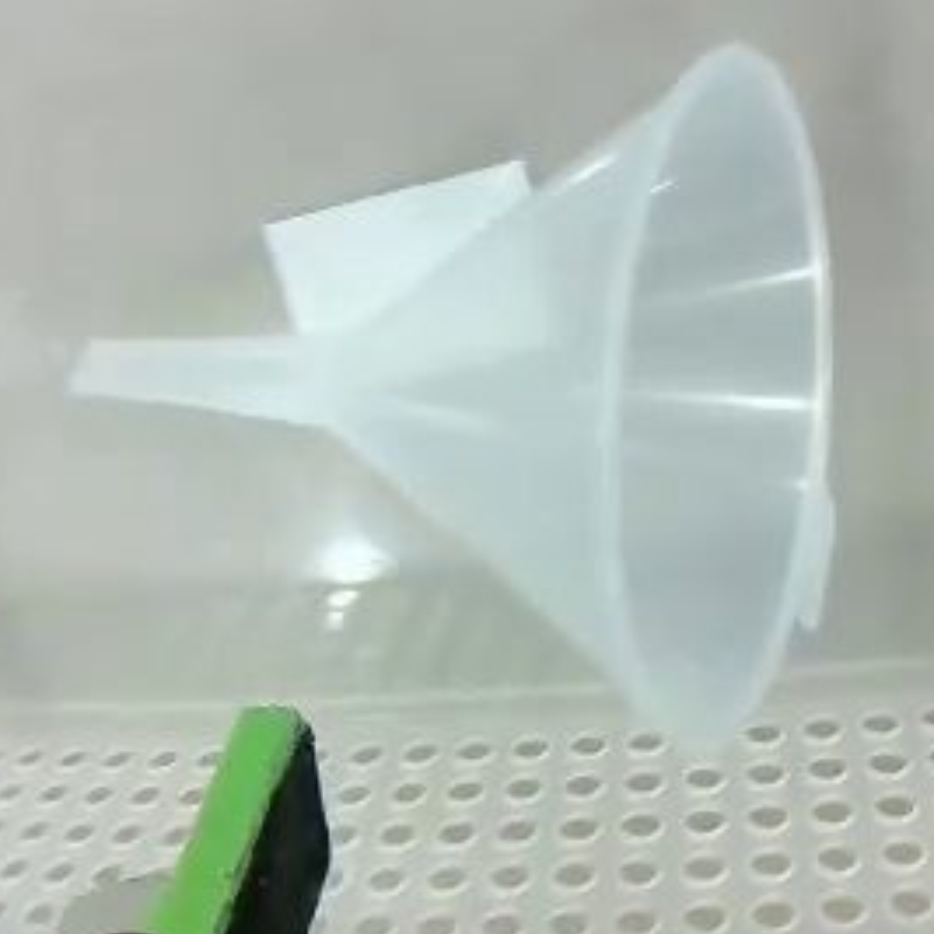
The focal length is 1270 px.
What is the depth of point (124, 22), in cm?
21.8
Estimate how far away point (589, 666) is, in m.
0.266
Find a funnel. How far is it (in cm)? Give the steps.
Position in the image: (589, 390)
Edge pixels: (431, 518), (686, 71)
Span in pixels = √((686 - 431)² + (518 - 71)²) = 515 px
Actual span ≈ 9.9 cm
Depth = focal length · actual span / span in pixels = 1270 · 9.9 / 515 = 24.4 cm
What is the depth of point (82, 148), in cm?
22.8
